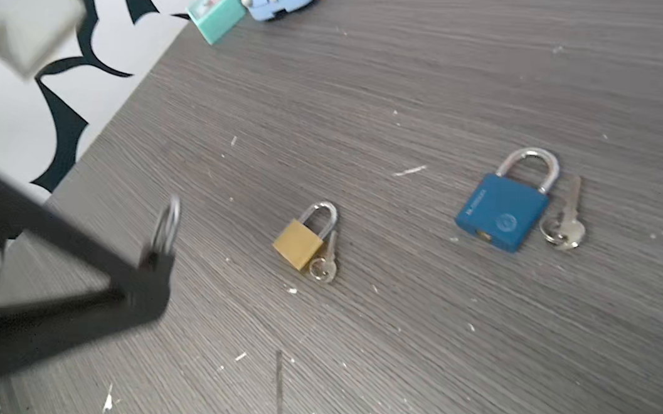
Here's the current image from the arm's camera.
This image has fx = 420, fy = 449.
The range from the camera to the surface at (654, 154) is 25.6 centimeters.
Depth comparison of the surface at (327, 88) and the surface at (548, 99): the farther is the surface at (327, 88).
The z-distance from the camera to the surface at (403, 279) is 27.4 centimeters.
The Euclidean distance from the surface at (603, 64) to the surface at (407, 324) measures 20.1 centimeters.
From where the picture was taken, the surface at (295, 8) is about 46.0 centimeters away.
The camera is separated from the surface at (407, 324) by 25.9 centimeters.
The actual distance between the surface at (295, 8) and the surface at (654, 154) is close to 34.3 centimeters.
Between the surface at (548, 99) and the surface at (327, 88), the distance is 18.0 centimeters.
